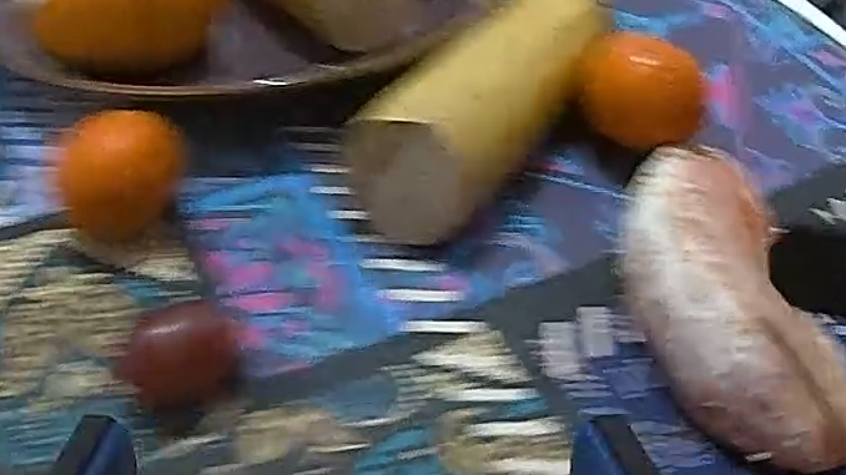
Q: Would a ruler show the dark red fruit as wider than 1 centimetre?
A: Yes
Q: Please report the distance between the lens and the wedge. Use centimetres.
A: 13 centimetres
